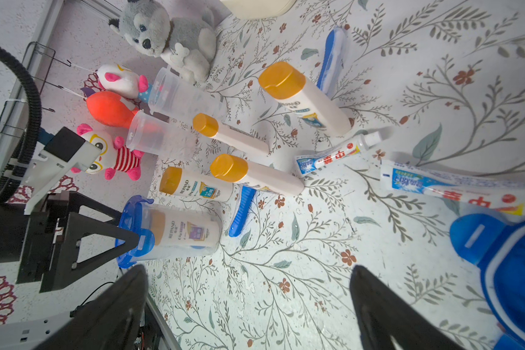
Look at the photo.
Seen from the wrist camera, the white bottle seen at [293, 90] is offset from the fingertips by 3.7cm to the right.
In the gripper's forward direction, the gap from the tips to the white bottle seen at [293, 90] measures 12.1cm.
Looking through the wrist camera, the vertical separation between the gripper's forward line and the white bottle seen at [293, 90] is 5.8cm up.
